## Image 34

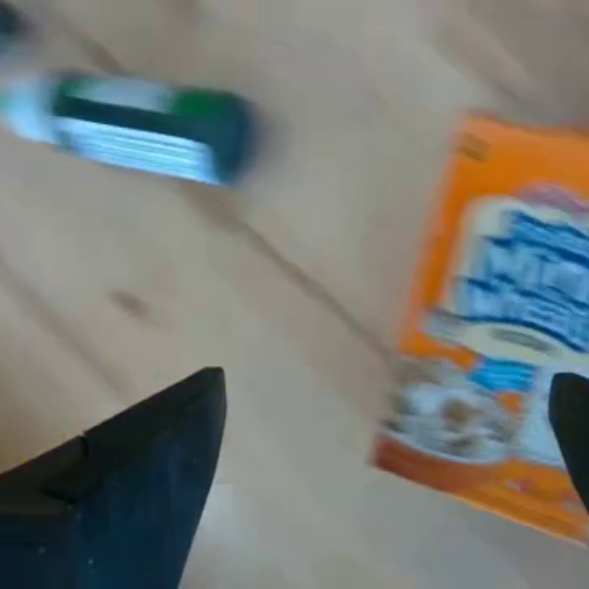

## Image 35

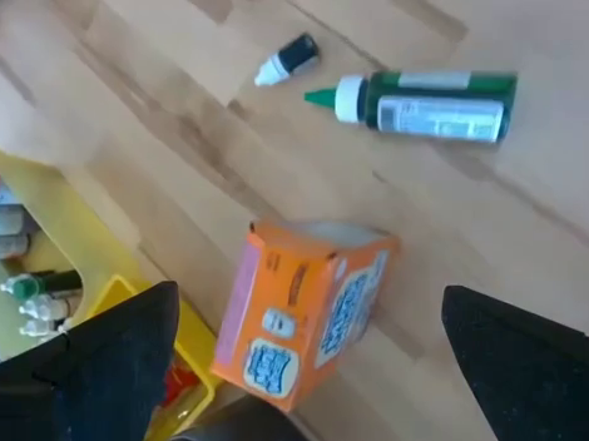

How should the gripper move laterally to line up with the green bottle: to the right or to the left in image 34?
left
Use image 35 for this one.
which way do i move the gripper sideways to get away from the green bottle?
left
